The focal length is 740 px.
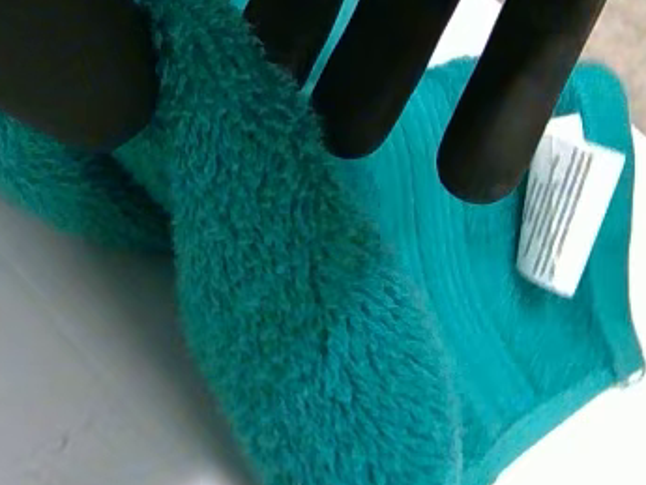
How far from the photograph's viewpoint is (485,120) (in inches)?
4.90

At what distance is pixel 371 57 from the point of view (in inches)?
5.07

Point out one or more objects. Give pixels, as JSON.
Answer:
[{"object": "green towel", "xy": [298, 354]}, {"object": "white care label", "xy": [564, 205]}]

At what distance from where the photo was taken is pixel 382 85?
130mm

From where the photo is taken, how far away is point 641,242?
37.4cm

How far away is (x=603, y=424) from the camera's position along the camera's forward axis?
0.24 meters

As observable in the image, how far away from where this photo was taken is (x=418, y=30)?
128mm

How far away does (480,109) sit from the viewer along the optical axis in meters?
0.12

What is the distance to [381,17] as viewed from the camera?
12.7 cm
